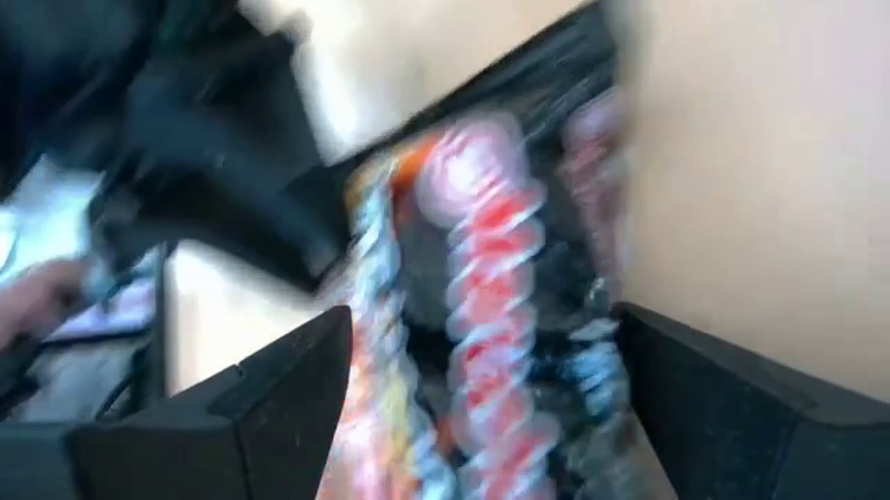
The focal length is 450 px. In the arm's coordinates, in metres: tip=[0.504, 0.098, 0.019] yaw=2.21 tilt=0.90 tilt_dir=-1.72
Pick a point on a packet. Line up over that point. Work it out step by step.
Packet: pixel (473, 278)
Where the gripper would land: (487, 327)
Offset right in the picture ≈ 0.003 m
Offset up in the picture ≈ 0.010 m
Picture right, in the arm's axes = (cos(yaw), sin(yaw)) = (cos(2.21), sin(2.21)) = (-0.597, 0.803)
Picture up, in the arm's axes = (-sin(yaw), cos(yaw)) = (-0.803, -0.597)
Move = offset right × picture right + offset up × picture up = 0.003 × (-0.597, 0.803) + 0.010 × (-0.803, -0.597) = (-0.010, -0.004) m
New position = tip + move = (0.504, 0.098) + (-0.010, -0.004) = (0.494, 0.094) m
Distance to move = √((-0.010)² + (-0.004)²) = 0.011 m
Lined up before moving (within 0.02 m)? 0.011 < 0.02, so yes
